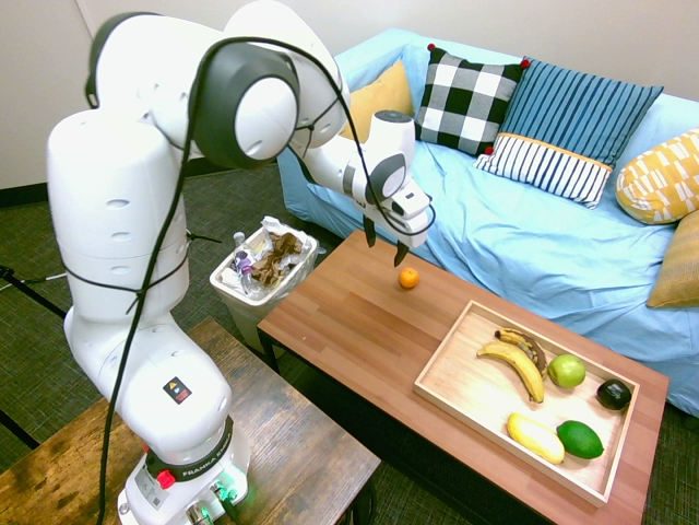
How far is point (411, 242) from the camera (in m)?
0.89
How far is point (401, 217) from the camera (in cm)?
86.1
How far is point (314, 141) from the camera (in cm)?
54.7
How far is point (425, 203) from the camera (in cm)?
85.2
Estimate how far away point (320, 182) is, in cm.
79.3
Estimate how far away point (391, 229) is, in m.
0.93
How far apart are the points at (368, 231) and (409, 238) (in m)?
0.15
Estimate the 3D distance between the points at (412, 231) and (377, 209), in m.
0.11
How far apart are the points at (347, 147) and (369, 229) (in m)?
0.28
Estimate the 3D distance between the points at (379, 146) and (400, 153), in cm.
4.7
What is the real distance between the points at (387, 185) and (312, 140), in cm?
23.6
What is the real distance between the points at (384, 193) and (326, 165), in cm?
11.3
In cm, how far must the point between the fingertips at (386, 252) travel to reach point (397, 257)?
5.4
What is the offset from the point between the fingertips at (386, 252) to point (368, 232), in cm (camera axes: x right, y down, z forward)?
-4.1, -4.6, -0.5
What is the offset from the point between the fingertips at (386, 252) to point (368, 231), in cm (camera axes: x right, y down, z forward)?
-4.1, -4.8, -0.7
